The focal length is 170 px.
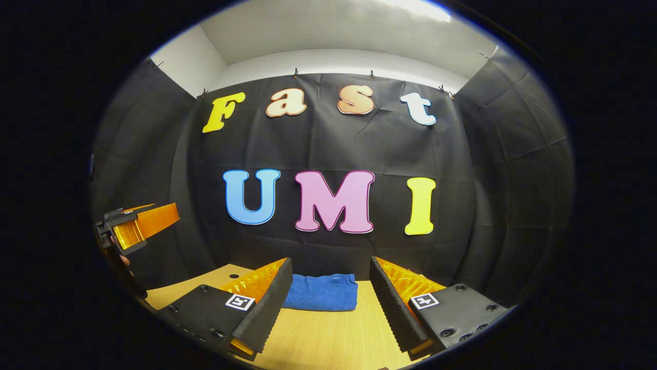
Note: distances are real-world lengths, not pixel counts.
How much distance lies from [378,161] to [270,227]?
58.3cm

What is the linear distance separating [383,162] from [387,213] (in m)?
0.248

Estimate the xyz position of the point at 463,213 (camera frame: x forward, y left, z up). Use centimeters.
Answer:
(65.2, -71.8, -14.6)

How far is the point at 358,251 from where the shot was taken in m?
0.683

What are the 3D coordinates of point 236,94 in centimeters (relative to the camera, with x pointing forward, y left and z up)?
(72.8, 56.4, 65.8)

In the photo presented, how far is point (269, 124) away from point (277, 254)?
716 mm

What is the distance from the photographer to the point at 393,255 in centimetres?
67.4

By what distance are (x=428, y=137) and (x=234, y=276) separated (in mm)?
1260

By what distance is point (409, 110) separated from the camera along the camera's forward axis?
72.9 centimetres

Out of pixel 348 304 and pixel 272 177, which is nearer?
pixel 348 304

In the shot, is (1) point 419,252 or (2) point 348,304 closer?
(2) point 348,304

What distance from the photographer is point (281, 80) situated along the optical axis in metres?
0.772

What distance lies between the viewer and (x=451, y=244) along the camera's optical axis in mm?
651

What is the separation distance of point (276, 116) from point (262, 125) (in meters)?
0.090

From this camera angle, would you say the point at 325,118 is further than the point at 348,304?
Yes

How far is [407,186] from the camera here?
0.670m

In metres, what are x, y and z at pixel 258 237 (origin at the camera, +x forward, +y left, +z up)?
(0.696, 0.333, -0.256)

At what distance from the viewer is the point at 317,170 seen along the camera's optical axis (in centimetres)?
69.2

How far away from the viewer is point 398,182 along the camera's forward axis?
0.672 meters

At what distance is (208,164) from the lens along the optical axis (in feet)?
2.251

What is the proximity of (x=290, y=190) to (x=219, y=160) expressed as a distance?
0.428m
